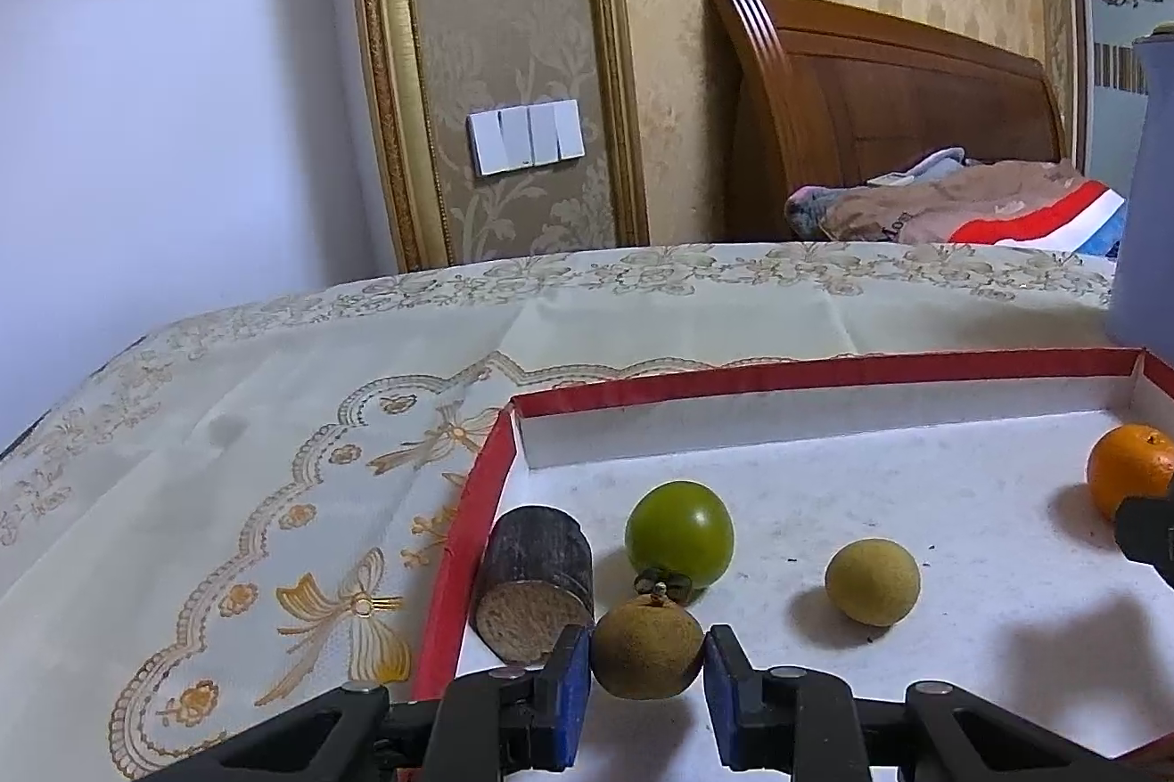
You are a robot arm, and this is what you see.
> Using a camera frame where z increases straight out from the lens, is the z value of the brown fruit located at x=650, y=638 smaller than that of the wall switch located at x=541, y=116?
Yes
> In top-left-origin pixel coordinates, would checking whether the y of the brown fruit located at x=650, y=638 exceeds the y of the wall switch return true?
Yes
